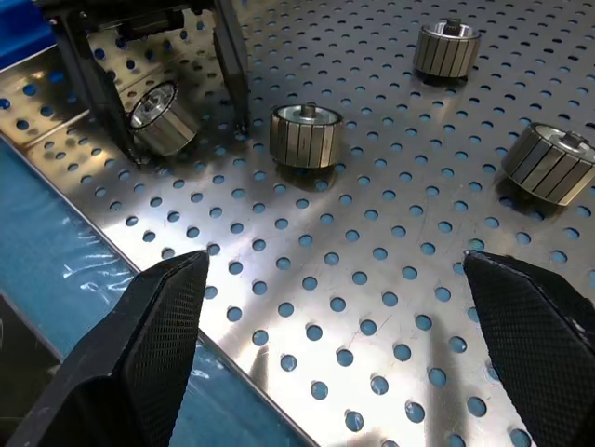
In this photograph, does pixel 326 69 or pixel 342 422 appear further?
pixel 326 69

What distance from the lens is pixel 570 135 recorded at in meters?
0.159

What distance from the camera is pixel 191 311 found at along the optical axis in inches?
3.44

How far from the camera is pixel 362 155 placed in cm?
19.5

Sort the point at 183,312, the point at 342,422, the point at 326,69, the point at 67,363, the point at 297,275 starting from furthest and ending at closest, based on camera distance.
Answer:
the point at 326,69
the point at 297,275
the point at 342,422
the point at 183,312
the point at 67,363

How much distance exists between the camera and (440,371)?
0.422 ft

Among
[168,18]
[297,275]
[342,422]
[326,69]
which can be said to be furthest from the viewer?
[326,69]

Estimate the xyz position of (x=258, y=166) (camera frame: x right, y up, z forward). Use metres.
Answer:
(-0.017, 0.031, 0.193)

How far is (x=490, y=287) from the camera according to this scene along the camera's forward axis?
89 mm

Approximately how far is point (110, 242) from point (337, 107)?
0.146 meters

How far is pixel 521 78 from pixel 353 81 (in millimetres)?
106

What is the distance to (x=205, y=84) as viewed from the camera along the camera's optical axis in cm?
23.7

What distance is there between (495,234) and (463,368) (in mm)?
66

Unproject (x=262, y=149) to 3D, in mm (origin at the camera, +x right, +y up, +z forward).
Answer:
(-16, 42, 202)

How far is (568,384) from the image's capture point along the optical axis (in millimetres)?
63

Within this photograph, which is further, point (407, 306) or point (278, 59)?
point (278, 59)

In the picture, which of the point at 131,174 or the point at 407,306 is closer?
the point at 407,306

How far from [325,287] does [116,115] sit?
0.129 meters

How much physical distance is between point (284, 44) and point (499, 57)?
149 millimetres

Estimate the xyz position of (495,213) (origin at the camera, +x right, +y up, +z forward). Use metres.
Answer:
(0.096, 0.006, 0.170)

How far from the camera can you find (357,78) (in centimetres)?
23.6

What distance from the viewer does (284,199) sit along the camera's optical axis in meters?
0.179

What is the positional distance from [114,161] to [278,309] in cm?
12.7
